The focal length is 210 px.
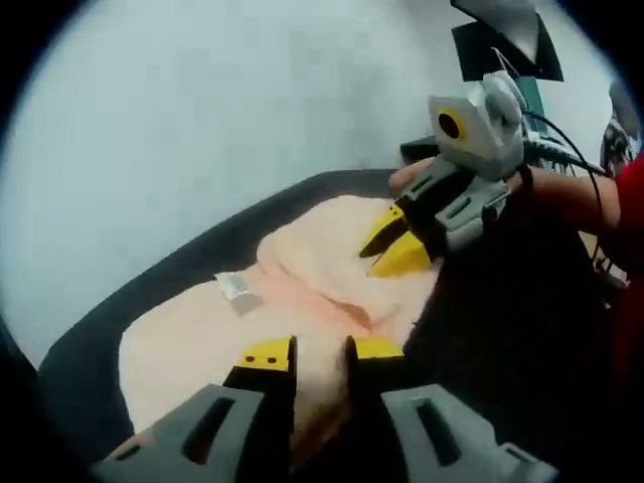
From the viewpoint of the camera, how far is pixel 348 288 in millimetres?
167

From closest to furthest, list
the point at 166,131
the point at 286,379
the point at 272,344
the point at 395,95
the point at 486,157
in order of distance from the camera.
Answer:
the point at 286,379
the point at 272,344
the point at 486,157
the point at 166,131
the point at 395,95

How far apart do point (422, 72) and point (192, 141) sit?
1293 mm

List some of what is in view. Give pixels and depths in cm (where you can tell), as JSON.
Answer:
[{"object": "dark table", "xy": [91, 342]}, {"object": "pale peach towel", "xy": [201, 342], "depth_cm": 11.9}, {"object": "red sleeve", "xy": [629, 222]}, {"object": "small white label", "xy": [234, 285]}]

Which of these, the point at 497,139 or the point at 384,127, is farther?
the point at 384,127

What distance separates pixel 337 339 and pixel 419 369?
5.7cm

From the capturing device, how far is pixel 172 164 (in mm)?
351

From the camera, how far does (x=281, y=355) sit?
8.4 centimetres

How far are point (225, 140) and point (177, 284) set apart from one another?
1.161 ft

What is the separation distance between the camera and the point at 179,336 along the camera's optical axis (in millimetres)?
119

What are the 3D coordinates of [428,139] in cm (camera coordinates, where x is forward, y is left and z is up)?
(110.4, -61.9, 62.5)

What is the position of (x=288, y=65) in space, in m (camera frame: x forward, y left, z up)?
(0.462, 0.116, 0.514)

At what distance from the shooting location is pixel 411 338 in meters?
0.128

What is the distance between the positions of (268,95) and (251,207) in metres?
0.319

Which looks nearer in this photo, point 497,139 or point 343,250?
point 497,139

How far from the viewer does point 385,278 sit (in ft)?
0.560

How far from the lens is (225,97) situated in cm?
38.9

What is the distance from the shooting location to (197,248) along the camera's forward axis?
36.5cm
